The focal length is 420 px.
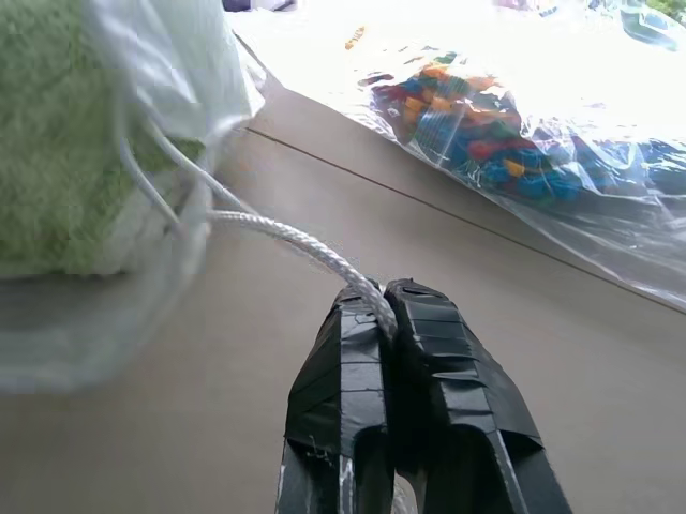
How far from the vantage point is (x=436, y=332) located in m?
0.07

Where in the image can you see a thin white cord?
(292,235)

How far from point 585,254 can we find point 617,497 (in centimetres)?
11.3

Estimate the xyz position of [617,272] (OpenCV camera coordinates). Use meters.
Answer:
(0.138, 0.008, 0.204)

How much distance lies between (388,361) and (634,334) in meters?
0.17

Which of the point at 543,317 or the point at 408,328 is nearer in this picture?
the point at 408,328

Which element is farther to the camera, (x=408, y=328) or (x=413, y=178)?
(x=413, y=178)

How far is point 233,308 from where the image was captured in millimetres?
173

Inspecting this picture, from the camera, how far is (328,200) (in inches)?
9.17

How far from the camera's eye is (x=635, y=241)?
201 millimetres

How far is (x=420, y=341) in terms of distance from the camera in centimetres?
6.7

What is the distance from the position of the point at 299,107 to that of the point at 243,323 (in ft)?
0.60

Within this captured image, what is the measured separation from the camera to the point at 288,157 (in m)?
0.26

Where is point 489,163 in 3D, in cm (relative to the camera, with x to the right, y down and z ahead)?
(8.2, -5.0, 22.5)

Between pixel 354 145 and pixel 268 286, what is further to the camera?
pixel 354 145

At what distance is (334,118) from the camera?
29.0 centimetres

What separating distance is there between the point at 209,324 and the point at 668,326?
0.20 metres

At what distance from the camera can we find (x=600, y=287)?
204 mm
